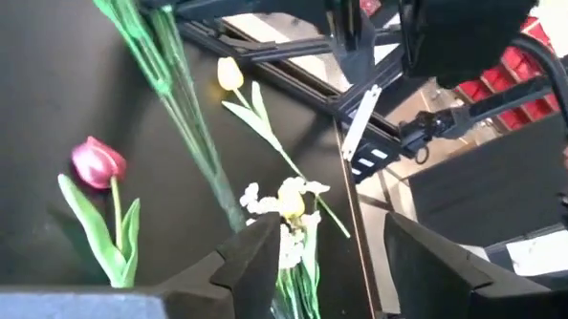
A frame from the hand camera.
**Question:** How far off is the yellow tulip @ x=230, y=76 from the hand's fingertips?
A) 40.2 centimeters
B) 26.2 centimeters
**Answer:** A

**Question:** Compute the distance along the gripper's forward axis from the finger tips to the dark red tulip @ x=100, y=165.
A) 7.9 centimeters
B) 15.7 centimeters
**Answer:** B

**Question:** how far do I still have to push forward to be even with the green flower stem @ x=120, y=244
A) 12.6 centimeters
B) 7.6 centimeters
**Answer:** A

**Question:** What vertical correction in the tool frame aligns the tool tip with the green flower stem @ x=120, y=244?
A) up: 8.8 centimeters
B) down: 8.8 centimeters
**Answer:** B

